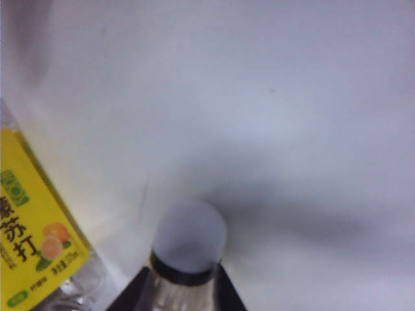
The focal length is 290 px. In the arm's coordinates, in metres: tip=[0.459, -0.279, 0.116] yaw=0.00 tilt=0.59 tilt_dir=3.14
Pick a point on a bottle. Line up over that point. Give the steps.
Bottle: pixel (39, 234)
Where the gripper would land: (184, 274)
Gap right in the picture ~ -0.090 m
Gap up in the picture ~ -0.029 m (measured in the arm's xy plane; from this camera angle, the point appears above the landing spot)
Picture right, in the arm's axes = (cos(yaw), sin(yaw)) = (cos(0.00), sin(0.00)) = (1.000, 0.000)
Picture up, in the arm's axes = (-sin(yaw), cos(yaw)) = (0.000, 1.000)
Move = gap right * picture right + gap up * picture up = -0.090 * (1.000, 0.000) + (-0.029) * (0.000, 1.000) = (-0.090, -0.029) m
New position = tip + move = (0.459, -0.279) + (-0.090, -0.029) = (0.369, -0.308) m
Distance to move = sqrt((-0.090)**2 + (-0.029)**2) = 0.095 m
Lined up already (within 0.02 m)? 0.095 >= 0.02, so no
